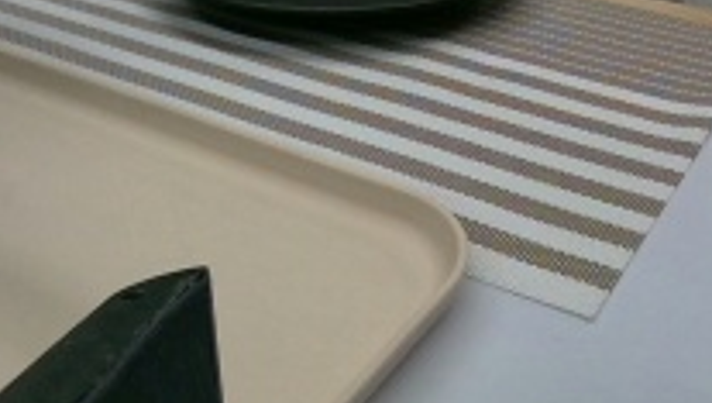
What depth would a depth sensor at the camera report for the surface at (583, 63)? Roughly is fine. 35 cm
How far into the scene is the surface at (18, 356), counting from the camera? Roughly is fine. 20 cm
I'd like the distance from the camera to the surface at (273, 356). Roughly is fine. 20 cm
